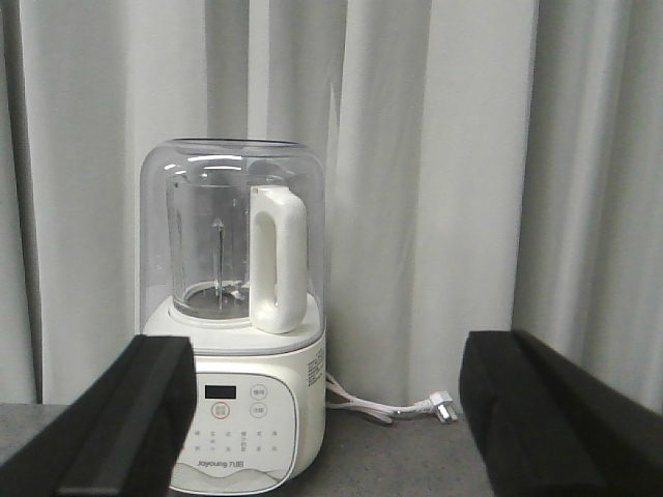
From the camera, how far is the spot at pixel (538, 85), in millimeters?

Depth: 654 millimeters.

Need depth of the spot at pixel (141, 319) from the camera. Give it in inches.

Close to 21.7 inches.

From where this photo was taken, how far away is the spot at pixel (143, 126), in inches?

25.0 inches, roughly.

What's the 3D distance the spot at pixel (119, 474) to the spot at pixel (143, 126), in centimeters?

Around 62.3 centimeters, point to point.

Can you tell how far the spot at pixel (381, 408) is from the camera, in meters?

I'd estimate 0.675 meters.

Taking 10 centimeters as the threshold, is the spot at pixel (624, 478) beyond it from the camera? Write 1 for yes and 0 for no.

0

